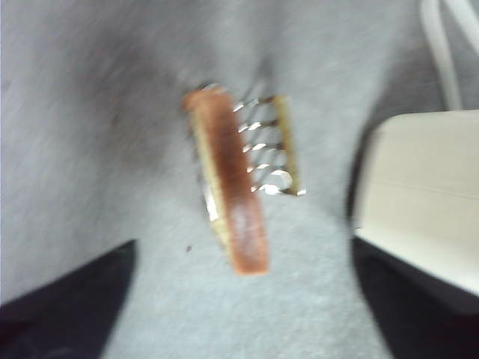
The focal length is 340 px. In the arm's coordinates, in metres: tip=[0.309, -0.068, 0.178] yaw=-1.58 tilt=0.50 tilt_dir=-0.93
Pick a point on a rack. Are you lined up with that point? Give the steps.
Rack: pixel (274, 146)
Going straight down, the gripper lands at: (165, 200)
Error right in the picture ≈ 0.105 m
Error up in the picture ≈ 0.046 m
Picture right, in the arm's axes = (cos(yaw), sin(yaw)) = (cos(-1.58), sin(-1.58)) = (-0.009, -1.000)
Picture up, in the arm's axes = (-sin(yaw), cos(yaw)) = (1.000, -0.009)
Move = error right × picture right + error up × picture up = 0.105 × (-0.009, -1.000) + 0.046 × (1.000, -0.009) = (0.045, -0.105) m
Goal = tip + move = (0.309, -0.068) + (0.045, -0.105) = (0.354, -0.173) m
Distance to move = √(0.045² + (-0.105)²) = 0.114 m
Lined up (within 0.02 m)? 0.114 ≥ 0.02, so no
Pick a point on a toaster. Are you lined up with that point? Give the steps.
Toaster: pixel (426, 187)
Going straight down, the gripper lands at: (165, 200)
Error right in the picture ≈ 0.194 m
Error up in the picture ≈ 0.010 m
Picture right, in the arm's axes = (cos(yaw), sin(yaw)) = (cos(-1.58), sin(-1.58)) = (-0.009, -1.000)
Picture up, in the arm's axes = (-sin(yaw), cos(yaw)) = (1.000, -0.009)
Move = error right × picture right + error up × picture up = 0.194 × (-0.009, -1.000) + 0.010 × (1.000, -0.009) = (0.008, -0.194) m
Goal = tip + move = (0.309, -0.068) + (0.008, -0.194) = (0.317, -0.262) m
Distance to move = √(0.008² + (-0.194)²) = 0.194 m
Lined up (within 0.02 m)? 0.194 ≥ 0.02, so no
